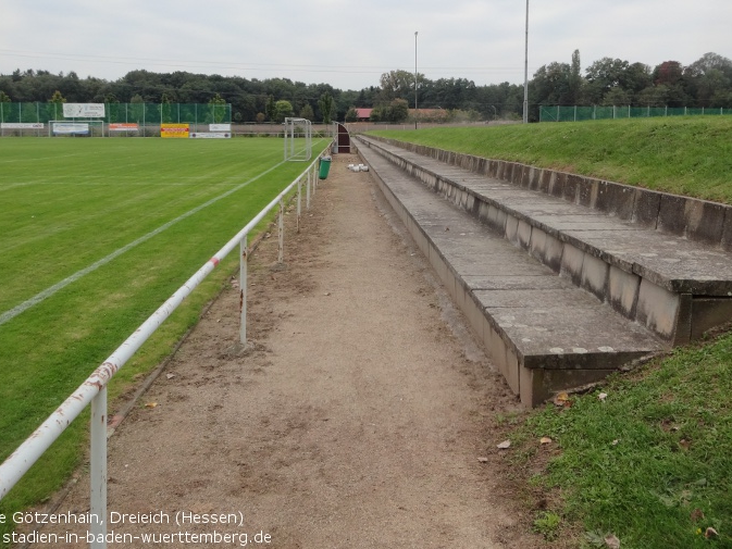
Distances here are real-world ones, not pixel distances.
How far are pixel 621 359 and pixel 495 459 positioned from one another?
1.00 meters

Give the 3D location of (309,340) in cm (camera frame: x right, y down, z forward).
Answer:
(-47, 55, 626)

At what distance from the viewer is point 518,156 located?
13845mm

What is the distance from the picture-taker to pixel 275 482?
3.74m

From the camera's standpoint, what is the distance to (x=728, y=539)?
8.22 ft

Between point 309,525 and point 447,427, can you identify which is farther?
point 447,427

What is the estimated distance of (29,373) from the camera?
521cm

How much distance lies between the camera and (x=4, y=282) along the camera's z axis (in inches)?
318

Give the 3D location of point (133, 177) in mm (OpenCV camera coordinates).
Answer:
(-7035, -2931, 23104)

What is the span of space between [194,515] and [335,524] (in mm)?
655

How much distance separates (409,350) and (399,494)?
7.97ft

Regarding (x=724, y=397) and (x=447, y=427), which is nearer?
(x=724, y=397)

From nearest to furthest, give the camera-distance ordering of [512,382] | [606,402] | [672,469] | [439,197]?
1. [672,469]
2. [606,402]
3. [512,382]
4. [439,197]

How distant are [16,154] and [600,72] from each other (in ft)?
152

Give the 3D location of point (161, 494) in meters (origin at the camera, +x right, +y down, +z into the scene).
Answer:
(-0.97, 1.05, 3.63)

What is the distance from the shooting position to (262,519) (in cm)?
339

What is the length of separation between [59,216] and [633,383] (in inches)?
466

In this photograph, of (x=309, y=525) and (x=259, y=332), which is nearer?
(x=309, y=525)

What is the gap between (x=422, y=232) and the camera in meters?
9.98

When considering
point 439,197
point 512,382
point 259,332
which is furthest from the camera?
point 439,197

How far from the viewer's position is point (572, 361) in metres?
4.24

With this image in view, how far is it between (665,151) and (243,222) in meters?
7.37

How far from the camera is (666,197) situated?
6.54 m
